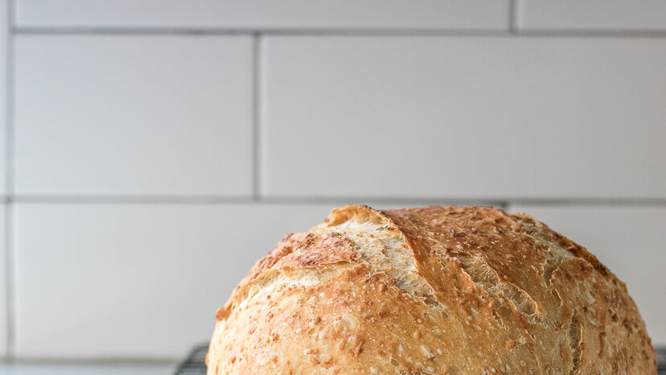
**Question:** distance from camera to the round bread loaf @ (433, 339), in centimetres? Answer in JSON.
**Answer:** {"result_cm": 59.8}

